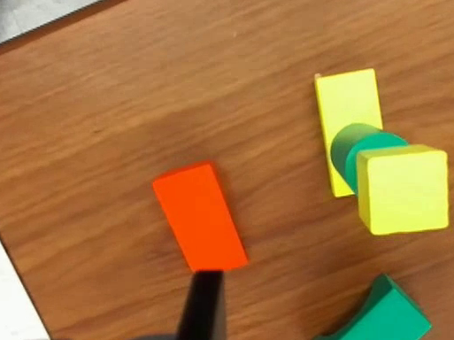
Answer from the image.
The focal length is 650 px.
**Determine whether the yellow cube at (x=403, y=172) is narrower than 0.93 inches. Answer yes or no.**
No.

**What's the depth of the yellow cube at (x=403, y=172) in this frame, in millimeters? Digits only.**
255

